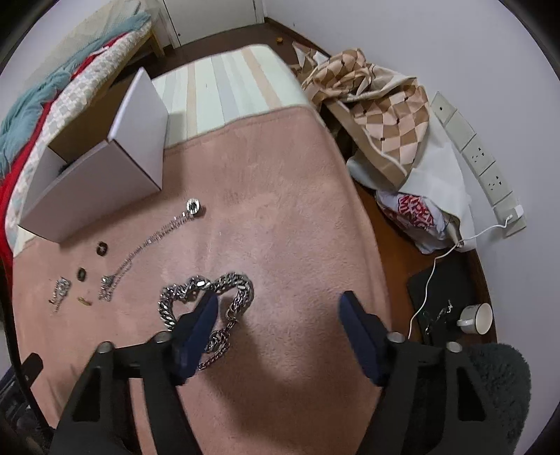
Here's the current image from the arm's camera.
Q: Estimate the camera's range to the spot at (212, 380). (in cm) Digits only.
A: 11.3
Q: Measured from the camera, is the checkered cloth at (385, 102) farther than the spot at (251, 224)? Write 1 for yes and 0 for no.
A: 1
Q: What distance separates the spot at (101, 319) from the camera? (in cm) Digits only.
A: 12.9
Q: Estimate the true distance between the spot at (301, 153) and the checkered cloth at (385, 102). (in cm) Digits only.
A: 52.2
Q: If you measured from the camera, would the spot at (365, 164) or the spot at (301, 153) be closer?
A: spot at (301, 153)
